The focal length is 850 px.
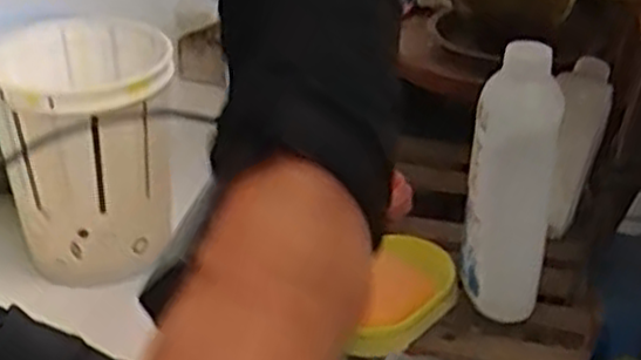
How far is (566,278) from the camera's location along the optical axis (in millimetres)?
651

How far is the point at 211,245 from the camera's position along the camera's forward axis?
271mm

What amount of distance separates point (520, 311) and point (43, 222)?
27.80 inches

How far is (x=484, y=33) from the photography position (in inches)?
34.15

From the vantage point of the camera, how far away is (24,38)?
1177 millimetres

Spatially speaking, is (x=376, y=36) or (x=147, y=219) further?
(x=147, y=219)

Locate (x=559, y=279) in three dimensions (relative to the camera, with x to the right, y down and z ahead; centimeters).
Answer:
(18.3, 7.6, 65.2)

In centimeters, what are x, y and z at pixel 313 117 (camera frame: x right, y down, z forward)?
(-0.2, -2.1, 29.0)

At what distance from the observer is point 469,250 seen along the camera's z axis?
0.597m

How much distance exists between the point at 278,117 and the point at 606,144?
470 mm

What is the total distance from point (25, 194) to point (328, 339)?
35.64 inches

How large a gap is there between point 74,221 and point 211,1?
2.019 feet

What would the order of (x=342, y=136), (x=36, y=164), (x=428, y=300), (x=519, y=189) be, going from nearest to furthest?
(x=342, y=136) → (x=519, y=189) → (x=428, y=300) → (x=36, y=164)

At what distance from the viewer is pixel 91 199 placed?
42.58 inches

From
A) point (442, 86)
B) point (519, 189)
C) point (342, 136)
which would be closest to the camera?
point (342, 136)

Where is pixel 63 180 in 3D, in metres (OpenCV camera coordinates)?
(-0.314, 0.000, 1.048)

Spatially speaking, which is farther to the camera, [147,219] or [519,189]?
[147,219]

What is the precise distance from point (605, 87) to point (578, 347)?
22.4cm

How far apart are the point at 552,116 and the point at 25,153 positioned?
2.361 feet

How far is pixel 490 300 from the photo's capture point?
1.930ft

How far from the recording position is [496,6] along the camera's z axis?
804 millimetres

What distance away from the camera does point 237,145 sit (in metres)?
0.306

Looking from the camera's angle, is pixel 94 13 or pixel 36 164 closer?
pixel 36 164
